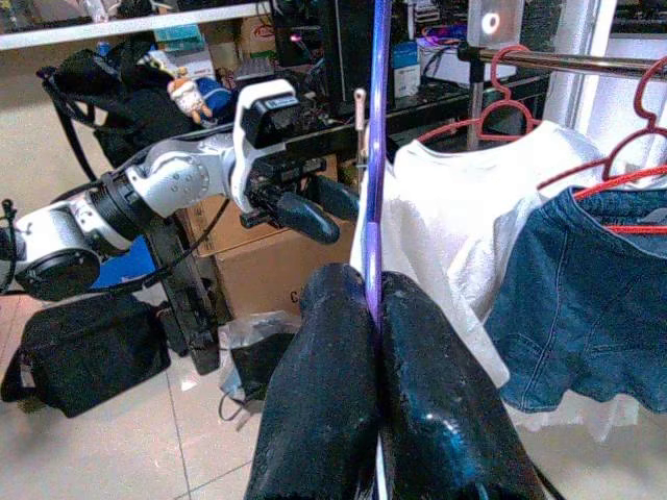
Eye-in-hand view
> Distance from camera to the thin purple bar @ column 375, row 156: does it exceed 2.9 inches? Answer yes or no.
yes
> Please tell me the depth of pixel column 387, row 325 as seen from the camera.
approximately 2.9 inches
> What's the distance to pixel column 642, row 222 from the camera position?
approximately 18.7 inches
